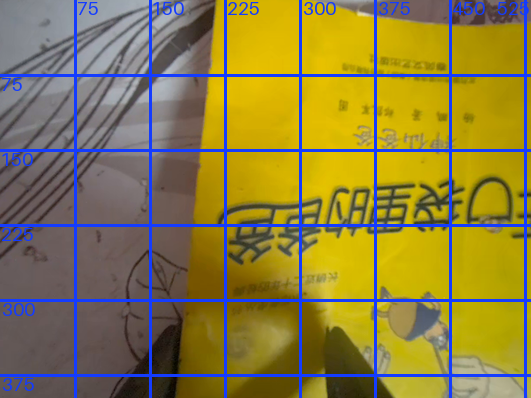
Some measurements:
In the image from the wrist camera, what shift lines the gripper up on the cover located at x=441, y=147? 2.7 inches right; 2.0 inches up
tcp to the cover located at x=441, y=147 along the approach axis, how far ~1.4 inches
